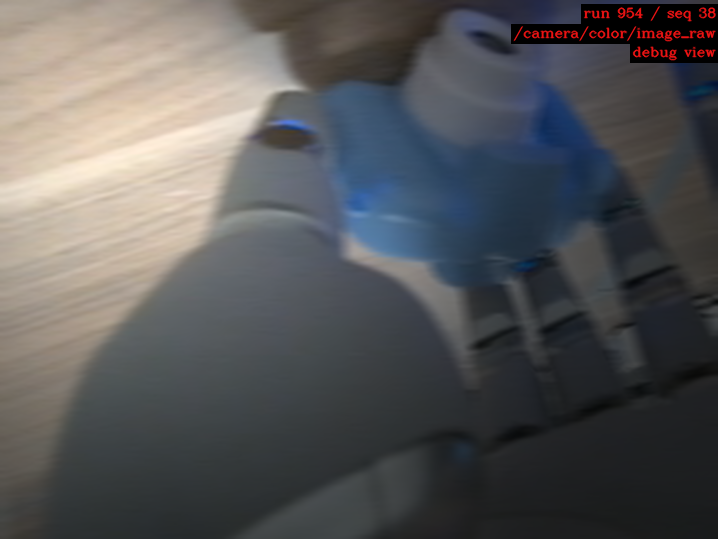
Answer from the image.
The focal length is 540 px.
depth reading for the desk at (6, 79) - 0.14 m.
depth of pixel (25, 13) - 0.13 m.
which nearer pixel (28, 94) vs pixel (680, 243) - Pixel (28, 94).
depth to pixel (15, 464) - 0.42 m.
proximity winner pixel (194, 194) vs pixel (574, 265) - Pixel (194, 194).
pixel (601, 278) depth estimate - 0.41 m.
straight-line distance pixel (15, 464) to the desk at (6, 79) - 0.35 m.
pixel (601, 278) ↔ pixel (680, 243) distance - 0.07 m.
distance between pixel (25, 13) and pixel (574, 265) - 0.32 m.
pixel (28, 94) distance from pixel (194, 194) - 0.05 m.
